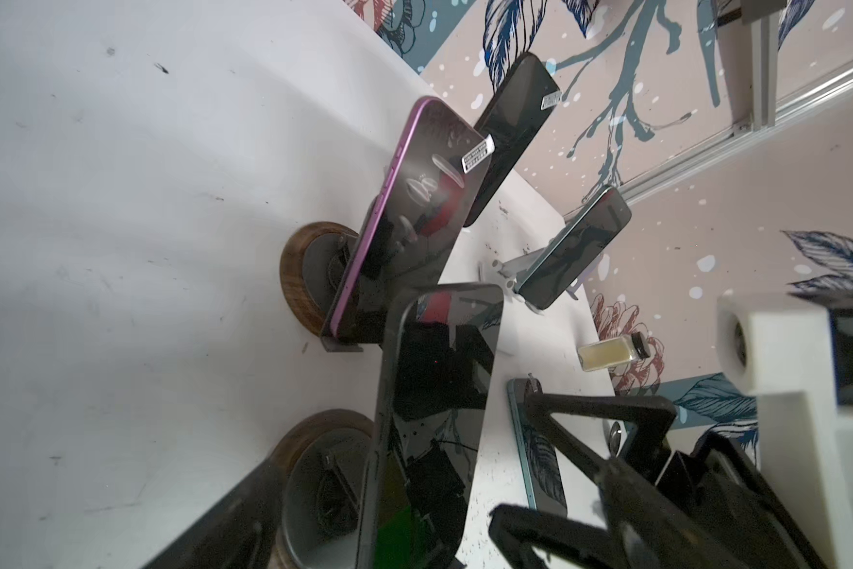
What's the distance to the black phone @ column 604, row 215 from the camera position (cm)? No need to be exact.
approximately 35 cm
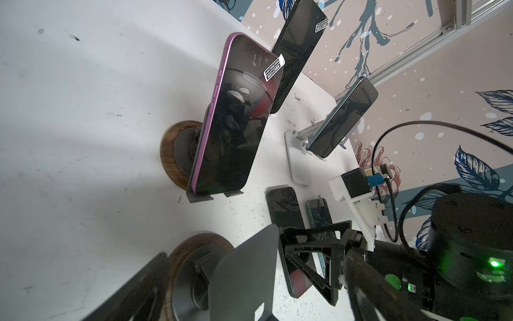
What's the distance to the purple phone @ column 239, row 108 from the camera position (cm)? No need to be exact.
approximately 17 cm
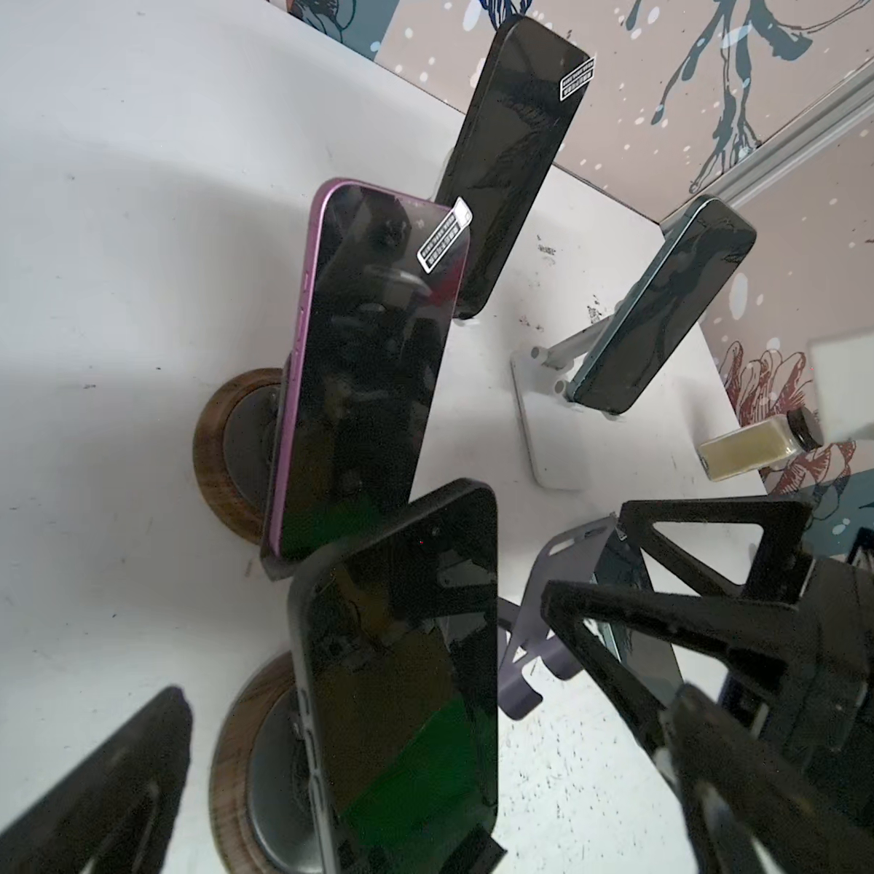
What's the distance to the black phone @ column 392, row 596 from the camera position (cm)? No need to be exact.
approximately 13 cm
